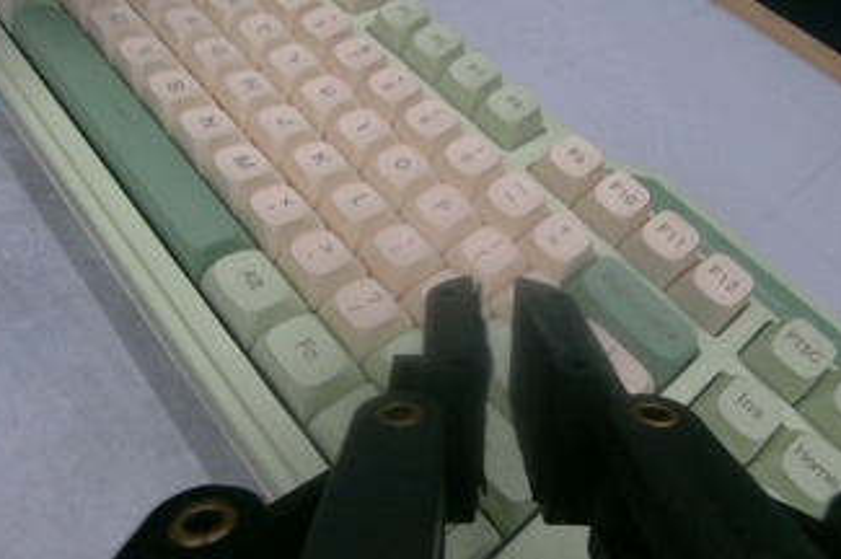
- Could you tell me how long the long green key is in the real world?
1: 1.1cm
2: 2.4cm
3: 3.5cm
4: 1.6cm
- 3
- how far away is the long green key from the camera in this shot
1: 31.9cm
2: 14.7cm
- 2
